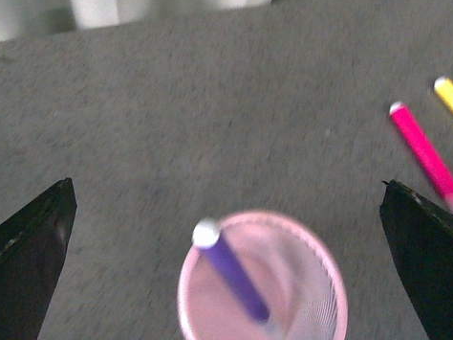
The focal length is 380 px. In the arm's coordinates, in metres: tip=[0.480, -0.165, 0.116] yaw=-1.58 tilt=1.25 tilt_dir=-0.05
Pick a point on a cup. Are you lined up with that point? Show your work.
Cup: at (261, 249)
Going straight down, the gripper lands at: (172, 318)
Error right in the image ≈ 0.053 m
Error up in the image ≈ 0.041 m
Image right, in the arm's axes = (cos(yaw), sin(yaw)) = (cos(-1.58), sin(-1.58)) = (-0.009, -1.000)
Image up, in the arm's axes = (-sin(yaw), cos(yaw)) = (1.000, -0.009)
Move = error right · image right + error up · image up = 0.053 · (-0.009, -1.000) + 0.041 · (1.000, -0.009) = (0.041, -0.053) m
Target = tip + move = (0.480, -0.165) + (0.041, -0.053) = (0.521, -0.218) m
Length of the move = √(0.041² + (-0.053)²) = 0.067 m
Lined up (within 0.02 m)? 0.067 ≥ 0.02, so no
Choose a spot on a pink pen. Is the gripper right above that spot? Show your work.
Pink pen: at (418, 143)
Going straight down, the gripper lands at: (172, 318)
Error right in the image ≈ 0.241 m
Error up in the image ≈ 0.178 m
Image right, in the arm's axes = (cos(yaw), sin(yaw)) = (cos(-1.58), sin(-1.58)) = (-0.009, -1.000)
Image up, in the arm's axes = (-sin(yaw), cos(yaw)) = (1.000, -0.009)
Move = error right · image right + error up · image up = 0.241 · (-0.009, -1.000) + 0.178 · (1.000, -0.009) = (0.176, -0.243) m
Target = tip + move = (0.480, -0.165) + (0.176, -0.243) = (0.656, -0.408) m
Length of the move = √(0.176² + (-0.243)²) = 0.300 m
Lined up (within 0.02 m)? 0.300 ≥ 0.02, so no
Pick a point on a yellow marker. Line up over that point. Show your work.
Yellow marker: at (448, 91)
Going straight down, the gripper lands at: (172, 318)
Error right in the image ≈ 0.302 m
Error up in the image ≈ 0.249 m
Image right, in the arm's axes = (cos(yaw), sin(yaw)) = (cos(-1.58), sin(-1.58)) = (-0.009, -1.000)
Image up, in the arm's axes = (-sin(yaw), cos(yaw)) = (1.000, -0.009)
Move = error right · image right + error up · image up = 0.302 · (-0.009, -1.000) + 0.249 · (1.000, -0.009) = (0.246, -0.304) m
Target = tip + move = (0.480, -0.165) + (0.246, -0.304) = (0.726, -0.469) m
Length of the move = √(0.246² + (-0.304)²) = 0.391 m
Lined up before the move (within 0.02 m)? 0.391 ≥ 0.02, so no
